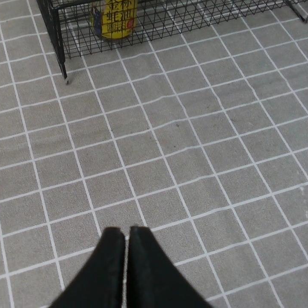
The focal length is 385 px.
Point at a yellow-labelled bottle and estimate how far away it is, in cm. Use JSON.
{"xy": [115, 18], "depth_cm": 44.7}
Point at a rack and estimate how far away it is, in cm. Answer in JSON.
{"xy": [56, 38], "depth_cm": 42.9}
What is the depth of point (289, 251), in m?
0.391
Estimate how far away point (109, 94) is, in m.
0.489
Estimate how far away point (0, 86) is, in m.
0.493
